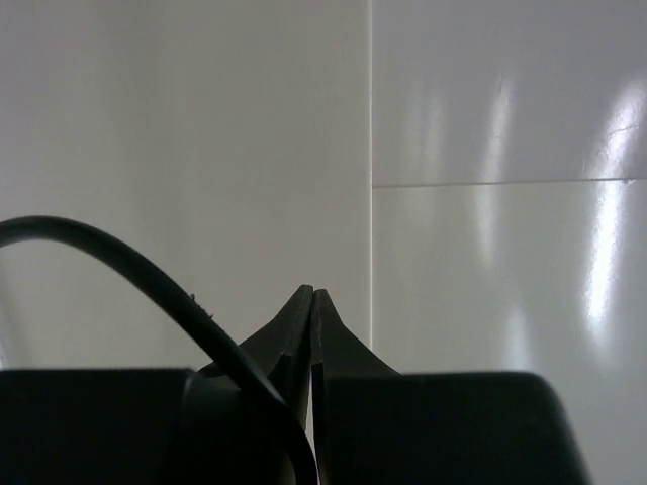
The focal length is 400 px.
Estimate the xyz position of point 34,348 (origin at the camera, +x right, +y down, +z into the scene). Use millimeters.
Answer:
(-444, 157, 603)

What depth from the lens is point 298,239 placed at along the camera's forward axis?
1.856ft

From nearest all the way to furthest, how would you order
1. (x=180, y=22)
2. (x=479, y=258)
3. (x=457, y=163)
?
1. (x=180, y=22)
2. (x=457, y=163)
3. (x=479, y=258)

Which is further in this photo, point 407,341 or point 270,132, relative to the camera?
point 407,341

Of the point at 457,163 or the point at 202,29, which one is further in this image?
the point at 457,163

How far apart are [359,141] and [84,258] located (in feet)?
1.366

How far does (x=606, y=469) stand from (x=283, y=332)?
93.0cm

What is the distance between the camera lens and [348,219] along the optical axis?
1.842 ft

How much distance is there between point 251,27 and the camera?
0.475m

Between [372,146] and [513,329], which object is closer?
[372,146]

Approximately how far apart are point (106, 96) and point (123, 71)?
0.127 feet

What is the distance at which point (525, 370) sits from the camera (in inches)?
26.23

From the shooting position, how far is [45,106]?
0.492 meters

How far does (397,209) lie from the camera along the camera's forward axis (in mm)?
574

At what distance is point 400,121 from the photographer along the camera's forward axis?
0.537 meters

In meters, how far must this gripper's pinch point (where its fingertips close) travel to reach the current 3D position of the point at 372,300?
0.472

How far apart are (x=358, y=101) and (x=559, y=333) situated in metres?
0.493

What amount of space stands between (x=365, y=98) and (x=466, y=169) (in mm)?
175

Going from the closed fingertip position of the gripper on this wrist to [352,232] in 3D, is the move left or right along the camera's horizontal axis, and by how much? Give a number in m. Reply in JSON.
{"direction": "right", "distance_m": 0.043}

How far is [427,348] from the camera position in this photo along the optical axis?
64.6 centimetres

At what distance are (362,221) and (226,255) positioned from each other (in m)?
0.197

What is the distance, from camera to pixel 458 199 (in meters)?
0.573

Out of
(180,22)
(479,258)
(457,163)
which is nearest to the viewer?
(180,22)

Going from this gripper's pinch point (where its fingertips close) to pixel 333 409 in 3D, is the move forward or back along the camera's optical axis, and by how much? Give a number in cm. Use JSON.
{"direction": "back", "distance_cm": 11.7}

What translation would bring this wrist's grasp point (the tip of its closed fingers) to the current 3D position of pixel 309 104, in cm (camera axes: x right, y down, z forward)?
(-1.5, -19.8, 35.8)

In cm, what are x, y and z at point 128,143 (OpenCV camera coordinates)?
(-25.3, -13.1, 51.1)

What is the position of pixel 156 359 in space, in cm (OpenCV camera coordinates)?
(-26.4, 17.7, 61.9)
